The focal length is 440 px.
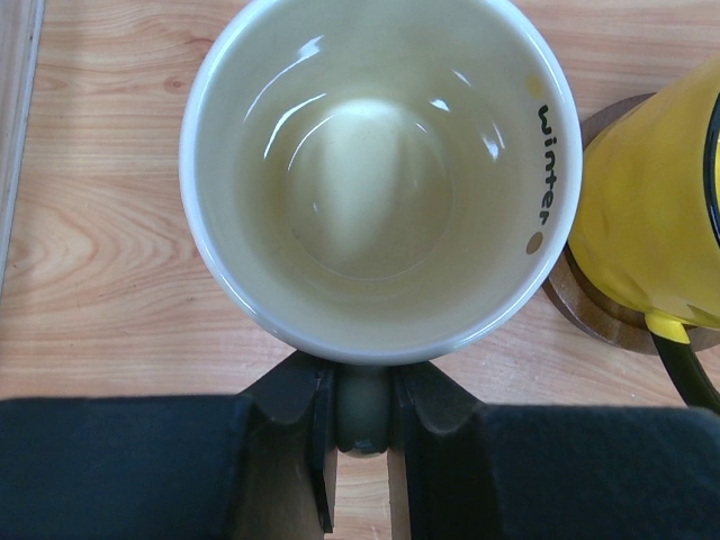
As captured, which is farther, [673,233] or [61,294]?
[61,294]

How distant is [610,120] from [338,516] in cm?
20.7

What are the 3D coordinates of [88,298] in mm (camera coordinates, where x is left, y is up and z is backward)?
(123, -11, -191)

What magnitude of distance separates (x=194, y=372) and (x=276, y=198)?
4.12 inches

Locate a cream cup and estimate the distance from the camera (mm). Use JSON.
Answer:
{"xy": [383, 169], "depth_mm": 133}

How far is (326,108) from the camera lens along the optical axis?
0.13 meters

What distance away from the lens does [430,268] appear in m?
0.13

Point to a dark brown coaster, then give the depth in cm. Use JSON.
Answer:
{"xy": [596, 321], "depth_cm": 18.3}

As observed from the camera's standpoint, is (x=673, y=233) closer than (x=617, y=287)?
Yes

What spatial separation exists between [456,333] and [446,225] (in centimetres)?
5.2

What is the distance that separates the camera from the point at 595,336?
188 mm

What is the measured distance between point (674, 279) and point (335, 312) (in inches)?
3.75

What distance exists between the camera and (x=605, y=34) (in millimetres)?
190

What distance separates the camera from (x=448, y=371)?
19.3cm

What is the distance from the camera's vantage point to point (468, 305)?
9.9 centimetres

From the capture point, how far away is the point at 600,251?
0.510ft

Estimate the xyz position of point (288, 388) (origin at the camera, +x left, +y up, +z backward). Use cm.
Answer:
(1.5, -2.2, -8.4)

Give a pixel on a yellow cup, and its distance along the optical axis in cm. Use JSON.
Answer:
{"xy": [653, 214], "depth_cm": 12.0}

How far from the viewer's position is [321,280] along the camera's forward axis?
0.412 ft

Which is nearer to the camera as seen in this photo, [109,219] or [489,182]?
[489,182]
